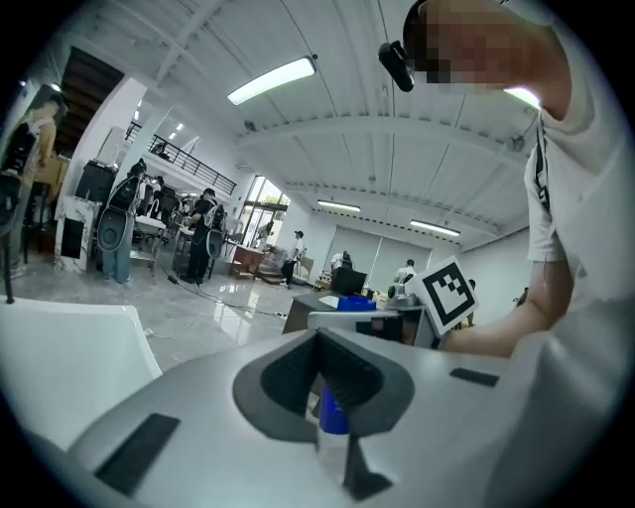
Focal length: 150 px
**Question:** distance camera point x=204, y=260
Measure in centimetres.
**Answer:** 215.6 cm

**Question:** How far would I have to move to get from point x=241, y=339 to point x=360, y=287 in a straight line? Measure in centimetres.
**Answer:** 149.4 cm

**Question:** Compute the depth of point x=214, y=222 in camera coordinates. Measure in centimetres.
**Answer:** 205.6 cm

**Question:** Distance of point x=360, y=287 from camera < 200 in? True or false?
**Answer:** True

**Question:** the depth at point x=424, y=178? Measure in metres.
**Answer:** 2.071 m

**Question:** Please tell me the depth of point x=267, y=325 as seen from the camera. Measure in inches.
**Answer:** 70.3 in

